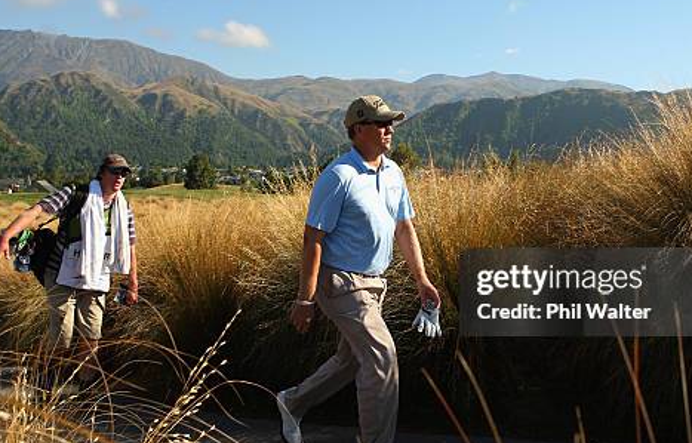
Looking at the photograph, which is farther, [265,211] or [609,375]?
[265,211]

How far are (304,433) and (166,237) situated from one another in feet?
10.3

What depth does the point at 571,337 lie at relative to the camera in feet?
18.3

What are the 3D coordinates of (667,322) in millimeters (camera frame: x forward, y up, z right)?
(4905, -597, 1903)

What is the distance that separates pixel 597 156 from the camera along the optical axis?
287 inches

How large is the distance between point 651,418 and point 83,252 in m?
3.89

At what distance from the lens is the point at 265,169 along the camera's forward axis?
35.3 ft

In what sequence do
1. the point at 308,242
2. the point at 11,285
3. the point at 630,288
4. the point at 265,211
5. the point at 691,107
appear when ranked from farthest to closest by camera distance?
the point at 11,285
the point at 265,211
the point at 691,107
the point at 630,288
the point at 308,242

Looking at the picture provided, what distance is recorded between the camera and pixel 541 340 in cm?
573

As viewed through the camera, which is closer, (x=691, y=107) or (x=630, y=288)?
(x=630, y=288)

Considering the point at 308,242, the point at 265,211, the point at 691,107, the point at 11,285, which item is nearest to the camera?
the point at 308,242

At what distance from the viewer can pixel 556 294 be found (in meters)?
5.66

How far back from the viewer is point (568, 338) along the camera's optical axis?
5.62 m

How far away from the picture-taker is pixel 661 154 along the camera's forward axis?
5.93 meters

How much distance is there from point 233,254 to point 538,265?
2.61 meters

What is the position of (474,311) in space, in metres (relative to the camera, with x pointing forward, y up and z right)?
(5.68, -0.61, 0.88)

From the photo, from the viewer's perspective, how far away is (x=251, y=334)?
639 centimetres

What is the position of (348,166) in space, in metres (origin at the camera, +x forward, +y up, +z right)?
(4.38, 0.29, 0.02)

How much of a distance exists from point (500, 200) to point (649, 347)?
6.20 ft

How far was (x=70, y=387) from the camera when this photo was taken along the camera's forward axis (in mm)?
5414

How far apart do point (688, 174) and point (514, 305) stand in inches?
57.6

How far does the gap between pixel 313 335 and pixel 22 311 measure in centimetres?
341

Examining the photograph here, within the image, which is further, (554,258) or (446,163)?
(446,163)
